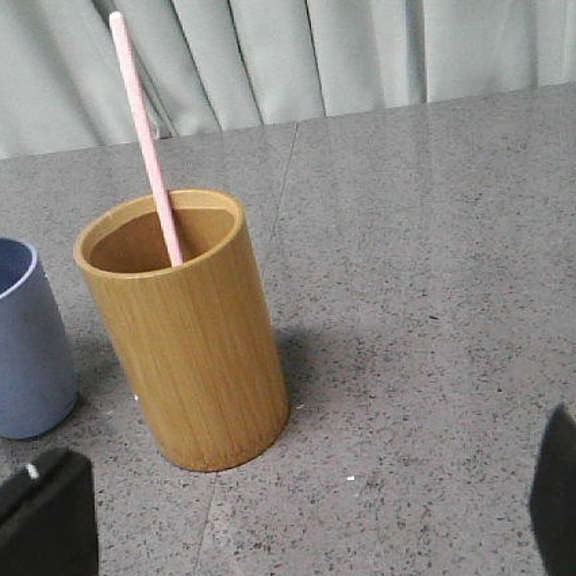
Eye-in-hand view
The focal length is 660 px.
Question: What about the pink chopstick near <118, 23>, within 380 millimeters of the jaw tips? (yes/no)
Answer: yes

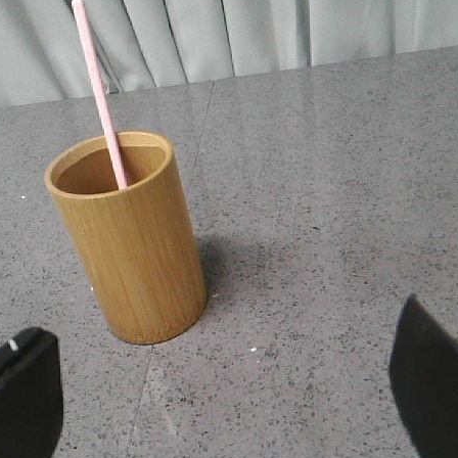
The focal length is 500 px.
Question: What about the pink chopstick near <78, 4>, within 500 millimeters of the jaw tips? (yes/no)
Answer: yes

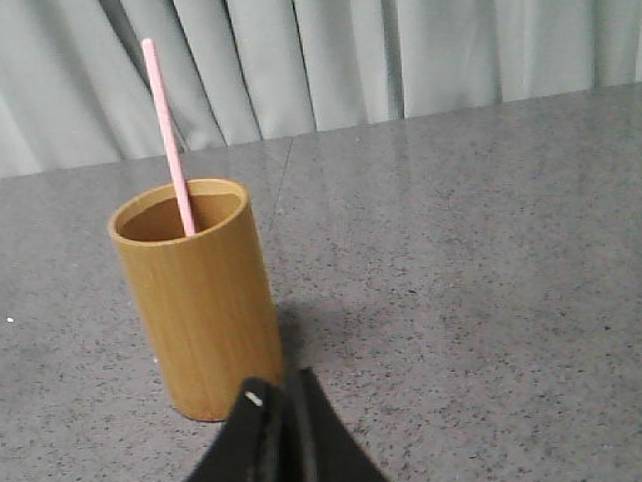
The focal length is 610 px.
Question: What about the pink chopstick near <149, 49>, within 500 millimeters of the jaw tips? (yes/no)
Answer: yes

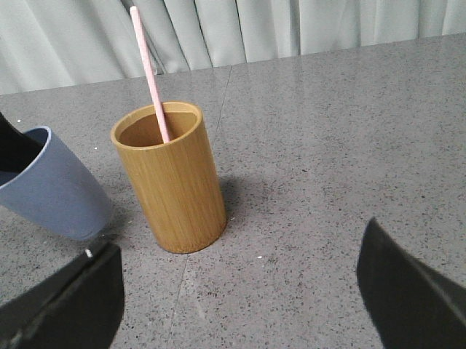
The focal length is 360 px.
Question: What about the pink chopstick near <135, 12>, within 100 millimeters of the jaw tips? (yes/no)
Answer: no

